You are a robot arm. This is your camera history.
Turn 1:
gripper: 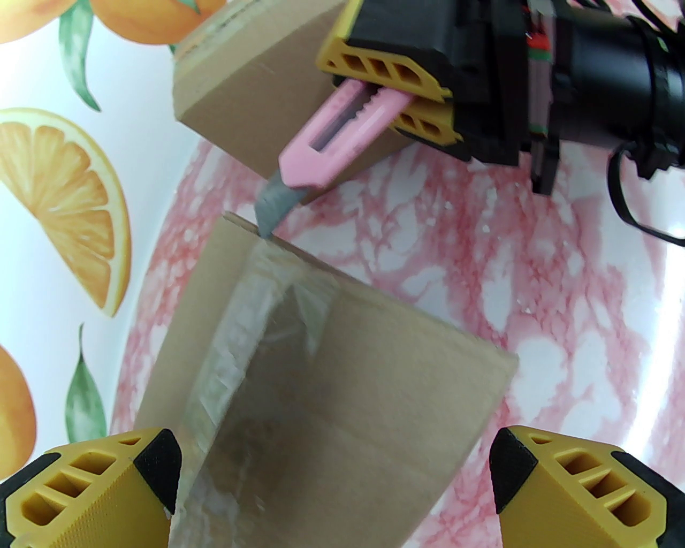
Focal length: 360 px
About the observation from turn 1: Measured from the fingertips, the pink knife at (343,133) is 10.4 cm away.
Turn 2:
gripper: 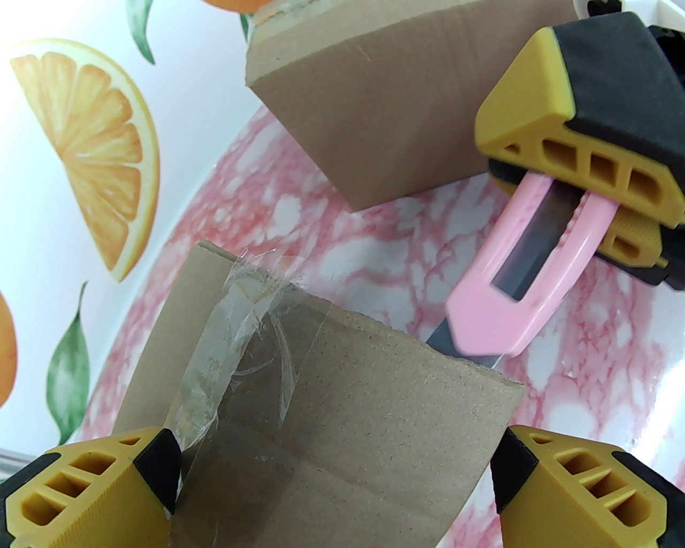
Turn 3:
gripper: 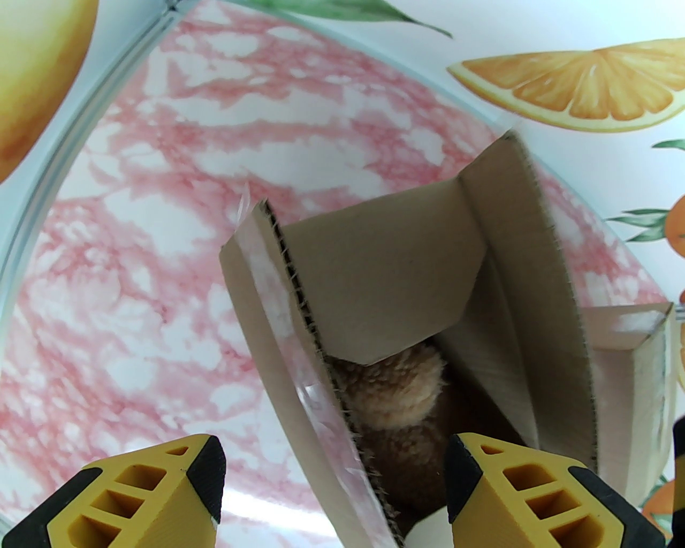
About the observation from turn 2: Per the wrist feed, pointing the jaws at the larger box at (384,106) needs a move up.
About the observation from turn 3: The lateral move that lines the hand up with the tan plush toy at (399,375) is 3.9 cm right.
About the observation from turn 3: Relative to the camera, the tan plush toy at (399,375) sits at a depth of 16.2 cm.
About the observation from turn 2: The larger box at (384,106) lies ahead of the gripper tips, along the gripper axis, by 17.3 cm.
